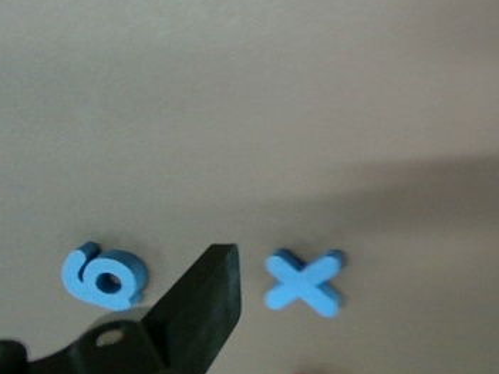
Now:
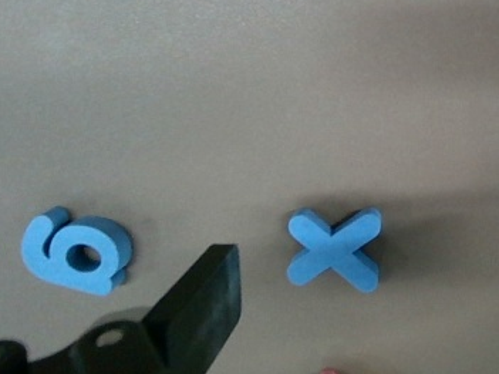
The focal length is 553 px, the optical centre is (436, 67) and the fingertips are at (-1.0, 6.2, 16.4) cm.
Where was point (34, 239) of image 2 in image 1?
[71, 268]
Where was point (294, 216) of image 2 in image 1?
[271, 257]
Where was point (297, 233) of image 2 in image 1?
[273, 270]
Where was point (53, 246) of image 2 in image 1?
[85, 274]
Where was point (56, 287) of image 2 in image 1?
[88, 305]
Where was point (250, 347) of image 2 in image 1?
[236, 355]
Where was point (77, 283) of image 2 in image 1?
[104, 302]
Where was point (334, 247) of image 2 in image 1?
[302, 281]
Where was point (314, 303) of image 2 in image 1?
[286, 324]
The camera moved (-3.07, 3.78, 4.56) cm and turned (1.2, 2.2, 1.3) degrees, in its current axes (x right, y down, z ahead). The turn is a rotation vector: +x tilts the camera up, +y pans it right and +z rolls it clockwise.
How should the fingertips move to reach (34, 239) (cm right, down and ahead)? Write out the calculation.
Match in image 1: (71, 268)
Lens distortion: small
Corrected for the turn = (71, 268) rotated by (-1.2, -2.2, -1.3) degrees = (42, 296)
Shift in y = 296 − 239 = 57 px
Pixels from centre = 296 − 67 = 229 px
Depth = (focal length × move down − pixels from centre × move ahead) / shift = (553 × 3.78 − 229 × 4.56) / 57 = (2090.34 − 1044.24) / 57 = 1046.1 / 57 = 18.4 cm
Right of the camera = (x − centre x) × depth / focal length = (34 − 436) × 18.4 / 553 = -13.4 cm
Down from the camera = (y − centre y) × depth / focal length = (239 − 67) × 18.4 / 553 = 5.7 cm
From the fingertips = (right, down, depth) − fingertips = (-13.4, 5.7, 18.4) − (-1.0, 6.2, 16.4) = (-12.4, -0.5, 2.0) cm
Is that point where the fingertips would close? no
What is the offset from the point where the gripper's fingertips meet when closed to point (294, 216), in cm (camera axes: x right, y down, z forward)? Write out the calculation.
Match in image 1: (271, 257)
Lens distortion: small
Corrected for the turn = (271, 257) rotated by (-1.2, -2.2, -1.3) degrees = (251, 276)
Shift in y = 276 − 216 = 60 px
Pixels from centre = 276 − 67 = 209 px
Depth = (focal length × move down − pixels from centre × move ahead) / shift = (553 × 3.78 − 209 × 4.56) / 60 = (2090.34 − 953.04) / 60 = 1137.3 / 60 = 19.0 cm
Right of the camera = (x − centre x) × depth / focal length = (294 − 436) × 19.0 / 553 = -4.9 cm
Down from the camera = (y − centre y) × depth / focal length = (216 − 67) × 19.0 / 553 = 5.1 cm
From the fingertips = (right, down, depth) − fingertips = (-4.9, 5.1, 19.0) − (-1.0, 6.2, 16.4) = (-3.9, -1.1, 2.6) cm
Is that point where the fingertips would close? no
